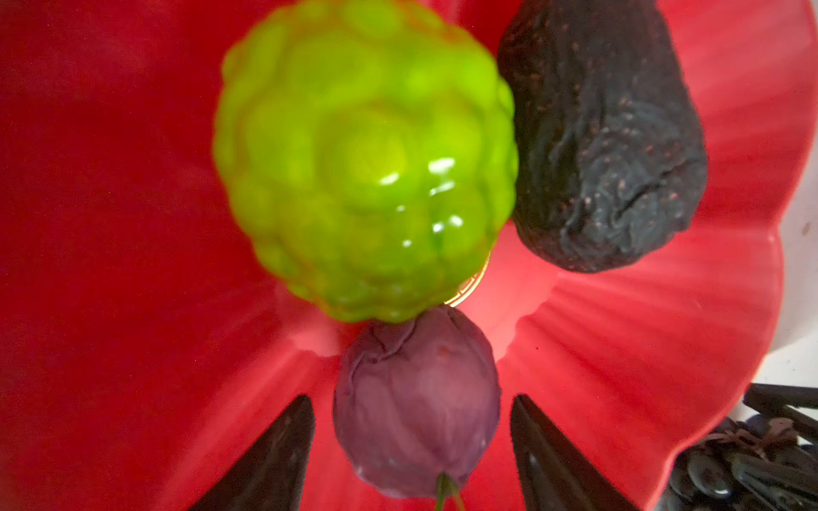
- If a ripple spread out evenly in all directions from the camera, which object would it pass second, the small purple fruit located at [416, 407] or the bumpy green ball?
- The small purple fruit.
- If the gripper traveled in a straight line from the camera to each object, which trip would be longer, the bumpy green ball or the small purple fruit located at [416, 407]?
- The small purple fruit.
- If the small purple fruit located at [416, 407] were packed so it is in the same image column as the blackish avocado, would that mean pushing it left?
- No.
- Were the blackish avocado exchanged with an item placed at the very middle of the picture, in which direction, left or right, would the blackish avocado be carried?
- Left.
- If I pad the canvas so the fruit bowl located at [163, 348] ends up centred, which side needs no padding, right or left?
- Right.
